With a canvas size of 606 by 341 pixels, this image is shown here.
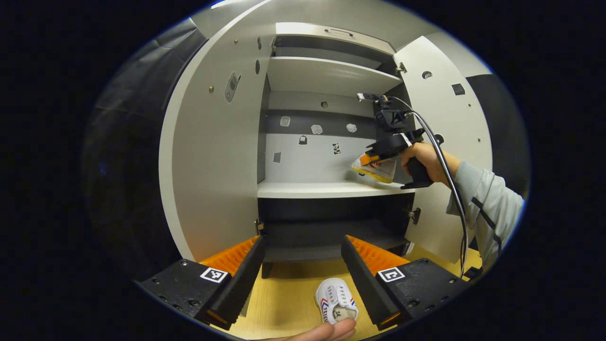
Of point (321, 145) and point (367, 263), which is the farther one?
point (321, 145)

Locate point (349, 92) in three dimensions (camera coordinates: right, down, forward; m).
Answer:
(0.201, -0.398, 0.549)

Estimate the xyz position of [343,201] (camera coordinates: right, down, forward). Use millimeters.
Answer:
(173, 137, 620)

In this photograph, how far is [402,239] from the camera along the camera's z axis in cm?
39.1

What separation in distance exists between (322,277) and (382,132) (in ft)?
2.115

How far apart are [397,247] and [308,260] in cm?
32.3

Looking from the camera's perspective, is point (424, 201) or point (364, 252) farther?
point (424, 201)

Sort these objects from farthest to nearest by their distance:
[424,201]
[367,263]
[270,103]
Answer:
1. [270,103]
2. [424,201]
3. [367,263]

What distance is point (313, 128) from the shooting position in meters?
0.592

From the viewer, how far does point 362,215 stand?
640 millimetres

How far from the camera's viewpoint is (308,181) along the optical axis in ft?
2.021

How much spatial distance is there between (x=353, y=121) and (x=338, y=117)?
7.0 centimetres

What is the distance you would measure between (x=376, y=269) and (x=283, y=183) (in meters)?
0.482

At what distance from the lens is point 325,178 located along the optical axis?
0.622 metres

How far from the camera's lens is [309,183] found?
2.023 feet

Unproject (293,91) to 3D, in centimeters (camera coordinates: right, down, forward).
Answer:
(-3.9, -39.5, 56.3)

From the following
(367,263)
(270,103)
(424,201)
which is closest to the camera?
(367,263)

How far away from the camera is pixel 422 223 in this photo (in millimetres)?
328

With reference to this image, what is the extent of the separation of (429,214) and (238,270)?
1.539ft

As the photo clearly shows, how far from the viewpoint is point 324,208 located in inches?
24.28

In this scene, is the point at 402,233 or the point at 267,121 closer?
the point at 402,233

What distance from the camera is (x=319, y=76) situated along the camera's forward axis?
45.2 centimetres

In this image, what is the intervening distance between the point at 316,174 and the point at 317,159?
2.60 inches
